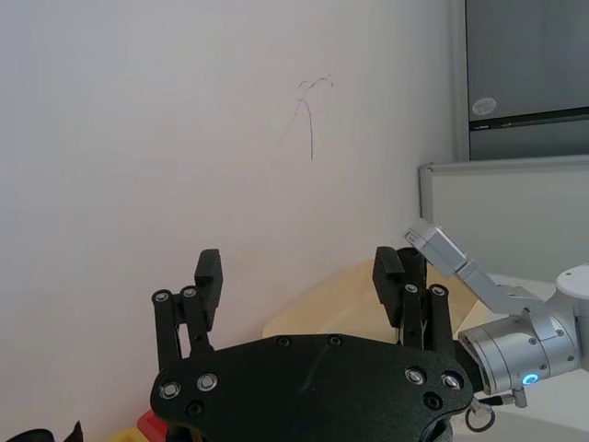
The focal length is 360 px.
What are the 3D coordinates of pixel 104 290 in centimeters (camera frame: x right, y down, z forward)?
(-22.3, 7.6, 42.2)

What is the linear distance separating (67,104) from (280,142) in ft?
1.061

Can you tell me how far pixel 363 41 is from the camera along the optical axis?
31.10 inches

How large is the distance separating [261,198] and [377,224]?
0.380 metres

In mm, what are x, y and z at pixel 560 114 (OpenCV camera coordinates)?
(752, -313, 1016)

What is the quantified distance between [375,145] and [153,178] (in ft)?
1.804

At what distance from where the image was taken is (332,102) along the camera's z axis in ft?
2.366

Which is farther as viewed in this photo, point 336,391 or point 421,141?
point 421,141

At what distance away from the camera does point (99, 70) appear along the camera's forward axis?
0.402 metres

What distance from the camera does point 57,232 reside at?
0.382 metres

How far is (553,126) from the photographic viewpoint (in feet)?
3.394

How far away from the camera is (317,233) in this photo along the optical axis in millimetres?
708

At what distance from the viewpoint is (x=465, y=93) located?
1.158m

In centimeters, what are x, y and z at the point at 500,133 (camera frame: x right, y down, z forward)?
(64.2, -28.6, 112.7)

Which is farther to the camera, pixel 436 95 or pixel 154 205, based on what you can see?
pixel 436 95

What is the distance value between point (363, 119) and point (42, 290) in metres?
0.671

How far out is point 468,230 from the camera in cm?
98.2

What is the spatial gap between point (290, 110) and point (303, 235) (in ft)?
0.733

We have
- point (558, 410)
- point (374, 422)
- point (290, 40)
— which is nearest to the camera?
point (374, 422)

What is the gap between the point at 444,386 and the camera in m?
0.099

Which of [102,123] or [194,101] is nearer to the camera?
[102,123]

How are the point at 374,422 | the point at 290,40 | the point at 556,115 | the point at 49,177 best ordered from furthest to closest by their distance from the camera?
the point at 556,115 > the point at 290,40 > the point at 49,177 > the point at 374,422

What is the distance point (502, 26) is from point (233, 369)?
1.294 meters
